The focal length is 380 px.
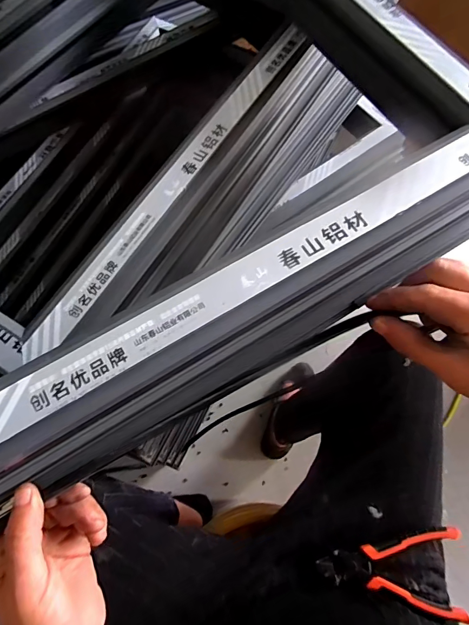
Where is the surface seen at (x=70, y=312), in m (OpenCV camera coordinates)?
(-0.140, 0.000, 0.327)

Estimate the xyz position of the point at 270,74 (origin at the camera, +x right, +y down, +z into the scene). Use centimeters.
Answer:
(4.0, -26.7, 42.9)

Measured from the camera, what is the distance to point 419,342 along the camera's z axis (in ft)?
0.91

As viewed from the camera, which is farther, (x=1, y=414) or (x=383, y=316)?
(x=383, y=316)

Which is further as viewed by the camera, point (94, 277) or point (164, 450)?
point (164, 450)

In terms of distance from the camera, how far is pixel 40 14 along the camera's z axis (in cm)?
63.6

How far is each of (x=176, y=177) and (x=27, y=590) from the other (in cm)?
34.4

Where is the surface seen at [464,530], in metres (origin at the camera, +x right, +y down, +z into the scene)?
(0.534, 0.506, 0.890)

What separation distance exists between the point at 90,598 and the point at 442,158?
415 millimetres

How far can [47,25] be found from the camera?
656 mm

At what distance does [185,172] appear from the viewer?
14.96 inches

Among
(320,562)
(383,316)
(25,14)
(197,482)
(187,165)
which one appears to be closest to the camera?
(383,316)

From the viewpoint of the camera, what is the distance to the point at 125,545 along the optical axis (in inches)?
19.81

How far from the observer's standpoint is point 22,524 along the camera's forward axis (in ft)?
0.82

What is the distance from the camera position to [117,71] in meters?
0.76

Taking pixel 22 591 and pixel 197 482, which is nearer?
pixel 22 591

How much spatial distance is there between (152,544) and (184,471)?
41.5 cm

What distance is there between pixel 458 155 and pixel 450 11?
1.03 m

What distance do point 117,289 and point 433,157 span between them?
0.28m

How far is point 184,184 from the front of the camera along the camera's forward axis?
0.38 metres

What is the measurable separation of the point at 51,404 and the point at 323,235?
0.670 feet

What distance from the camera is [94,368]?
23.1cm

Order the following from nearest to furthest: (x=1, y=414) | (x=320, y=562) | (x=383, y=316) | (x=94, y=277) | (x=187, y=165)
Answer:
(x=1, y=414)
(x=383, y=316)
(x=94, y=277)
(x=187, y=165)
(x=320, y=562)
